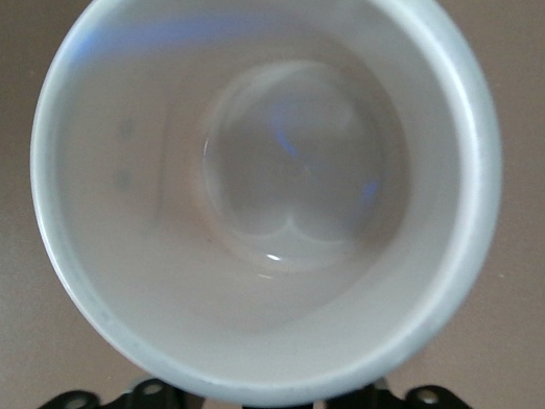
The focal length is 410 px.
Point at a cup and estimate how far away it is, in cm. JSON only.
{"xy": [265, 161], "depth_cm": 16.5}
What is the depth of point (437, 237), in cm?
9.1
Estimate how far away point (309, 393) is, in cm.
8.3
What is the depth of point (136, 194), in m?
0.112
